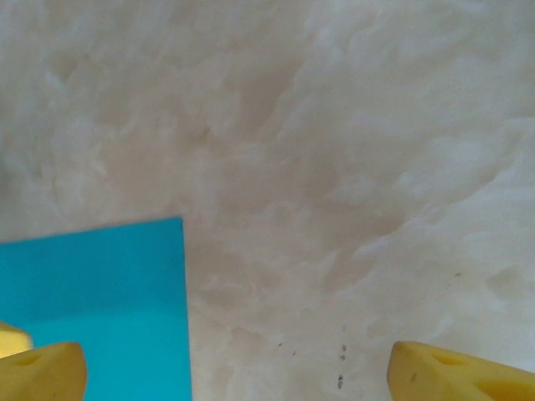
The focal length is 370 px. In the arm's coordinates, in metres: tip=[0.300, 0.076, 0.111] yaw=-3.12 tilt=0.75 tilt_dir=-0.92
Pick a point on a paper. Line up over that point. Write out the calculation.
Paper: at (95, 311)
Where the gripper would land: (334, 317)
Error right in the image ~ -0.162 m
Error up in the image ~ -0.004 m
Image right, in the arm's axes = (cos(yaw), sin(yaw)) = (cos(-3.12), sin(-3.12)) = (-1.000, -0.022)
Image up, in the arm's axes = (-sin(yaw), cos(yaw)) = (0.022, -1.000)
Move = error right * image right + error up * image up = -0.162 * (-1.000, -0.022) + (-0.004) * (0.022, -1.000) = (0.162, 0.008) m
Target = tip + move = (0.300, 0.076) + (0.162, 0.008) = (0.462, 0.084) m
Length of the move = sqrt(0.162**2 + 0.008**2) = 0.162 m
Lined up before moving (within 0.02 m)? 0.162 >= 0.02, so no
